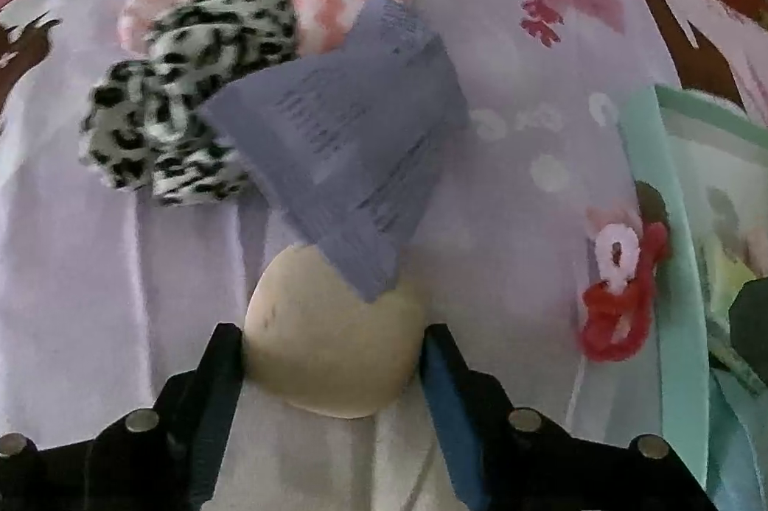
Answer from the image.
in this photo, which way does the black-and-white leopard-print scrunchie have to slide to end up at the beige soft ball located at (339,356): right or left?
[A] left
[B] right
[B]
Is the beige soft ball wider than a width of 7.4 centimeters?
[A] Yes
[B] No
[B]
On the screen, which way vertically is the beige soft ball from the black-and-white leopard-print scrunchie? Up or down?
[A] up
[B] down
[B]
